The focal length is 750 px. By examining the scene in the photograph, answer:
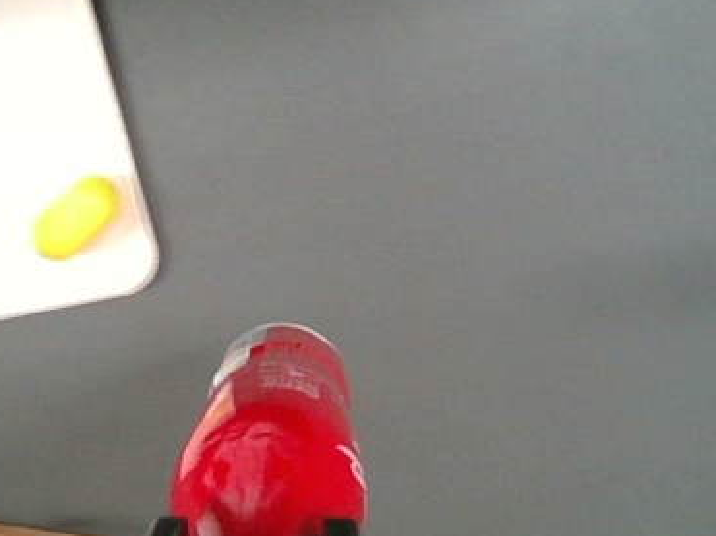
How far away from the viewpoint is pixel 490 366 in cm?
61.8

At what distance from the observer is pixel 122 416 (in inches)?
24.43

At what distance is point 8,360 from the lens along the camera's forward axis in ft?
1.99

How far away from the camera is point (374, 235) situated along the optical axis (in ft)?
1.95

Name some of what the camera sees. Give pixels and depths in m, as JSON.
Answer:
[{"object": "bottle", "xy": [266, 469], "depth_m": 0.158}]

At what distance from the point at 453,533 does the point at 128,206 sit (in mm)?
393

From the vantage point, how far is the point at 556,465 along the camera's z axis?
0.64m

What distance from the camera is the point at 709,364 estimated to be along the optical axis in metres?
0.62

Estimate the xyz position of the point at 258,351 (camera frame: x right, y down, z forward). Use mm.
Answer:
(-29, 24, 216)

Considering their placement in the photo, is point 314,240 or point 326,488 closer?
point 326,488

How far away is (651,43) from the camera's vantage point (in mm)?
567

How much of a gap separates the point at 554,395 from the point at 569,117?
8.78 inches

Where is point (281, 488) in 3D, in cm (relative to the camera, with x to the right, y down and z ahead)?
(-1.6, 4.6, 15.4)

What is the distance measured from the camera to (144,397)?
0.62 metres

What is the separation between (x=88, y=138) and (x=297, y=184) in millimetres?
166

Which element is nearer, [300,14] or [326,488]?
[326,488]

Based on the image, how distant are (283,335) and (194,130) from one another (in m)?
0.38

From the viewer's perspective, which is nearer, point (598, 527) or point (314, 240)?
point (314, 240)
